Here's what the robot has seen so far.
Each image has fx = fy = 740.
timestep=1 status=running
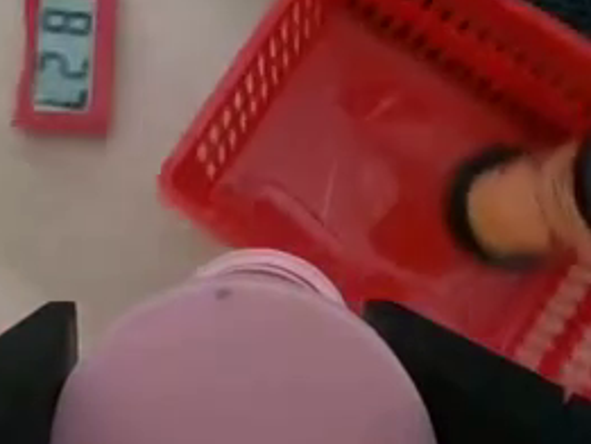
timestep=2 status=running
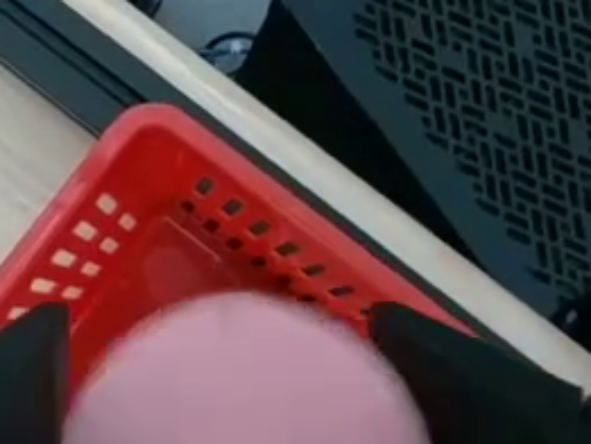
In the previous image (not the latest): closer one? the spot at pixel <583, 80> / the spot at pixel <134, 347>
spot at pixel <134, 347>
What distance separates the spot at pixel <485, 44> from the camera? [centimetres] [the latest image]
49.3
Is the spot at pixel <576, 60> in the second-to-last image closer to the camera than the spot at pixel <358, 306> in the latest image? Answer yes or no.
no
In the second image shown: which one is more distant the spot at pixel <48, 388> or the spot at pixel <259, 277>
spot at pixel <259, 277>
